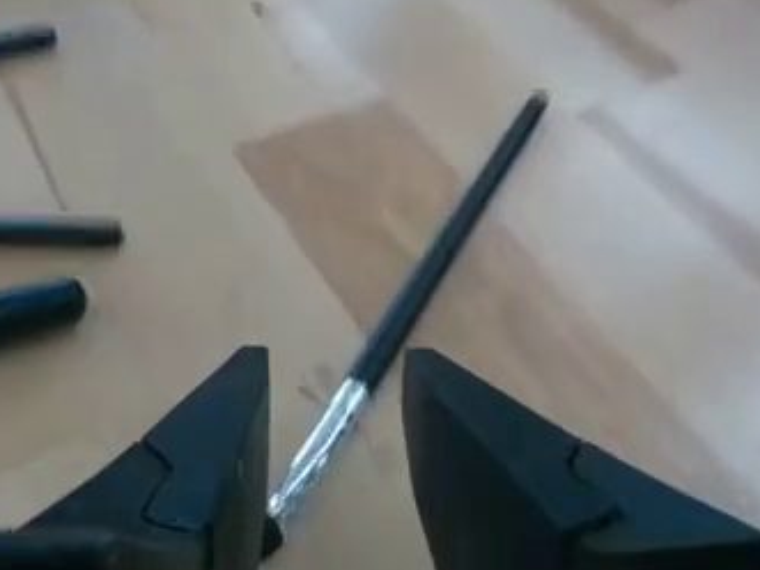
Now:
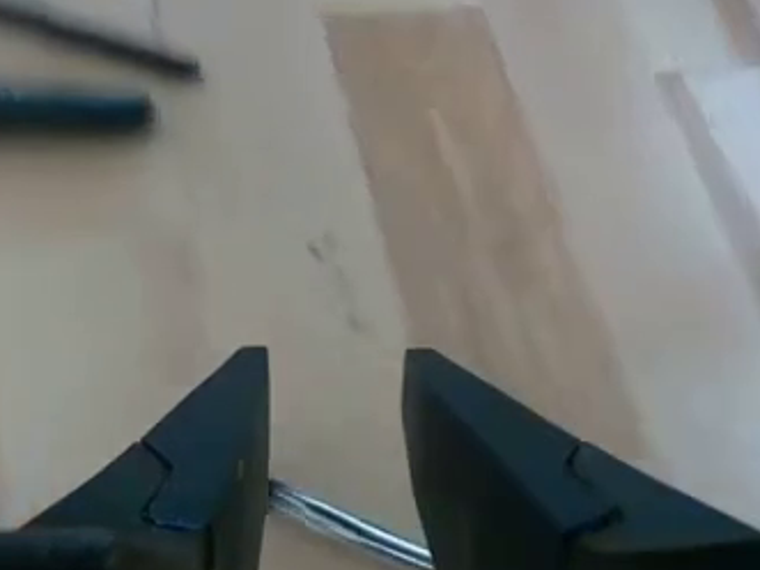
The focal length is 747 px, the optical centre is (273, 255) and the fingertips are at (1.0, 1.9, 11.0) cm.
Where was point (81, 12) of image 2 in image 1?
out of view
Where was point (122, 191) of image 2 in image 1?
[66, 388]
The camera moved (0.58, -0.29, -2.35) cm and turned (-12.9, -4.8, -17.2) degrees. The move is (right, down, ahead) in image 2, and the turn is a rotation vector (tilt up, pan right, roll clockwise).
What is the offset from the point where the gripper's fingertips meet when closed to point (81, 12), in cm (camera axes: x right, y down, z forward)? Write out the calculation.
Same point in image 1: out of view, so can't triangulate
Depth by eye ~ 18.7 cm
Right of the camera = (x - centre x) * depth / focal length = (81 - 273) * 18.7 / 747 = -4.8 cm
Down from the camera = (y - centre y) * depth / focal length = (12 - 255) * 18.7 / 747 = -6.1 cm
From the fingertips = (right, down, depth) - fingertips = (-4.8, -6.1, 18.7) - (1.0, 1.9, 11.0) = (-5.8, -8.0, 7.7) cm
Would the fingertips close on that exact spot? no
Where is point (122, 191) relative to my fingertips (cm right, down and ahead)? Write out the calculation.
Same point in image 1: (66, 388)
Lens distortion: small
Without the rotation = (66, 388) rotated by (12.9, 4.8, 17.2) degrees = (128, 164)
Disparity in y = 164 - 191 = -27 px
Pixels from centre = 164 - 255 = -91 px
Depth = (focal length * move down - pixels from centre * move ahead) / disparity = (747 * (-0.29) - (-91) * (-2.35)) / (-27) = (-216.63 - 213.85) / (-27) = -430.48 / (-27) = 15.9 cm
Right of the camera = (x - centre x) * depth / focal length = (122 - 273) * 15.9 / 747 = -3.2 cm
Down from the camera = (y - centre y) * depth / focal length = (191 - 255) * 15.9 / 747 = -1.4 cm
From the fingertips = (right, down, depth) - fingertips = (-3.2, -1.4, 15.9) - (1.0, 1.9, 11.0) = (-4.2, -3.3, 4.9) cm
Would the fingertips close on that exact spot? no
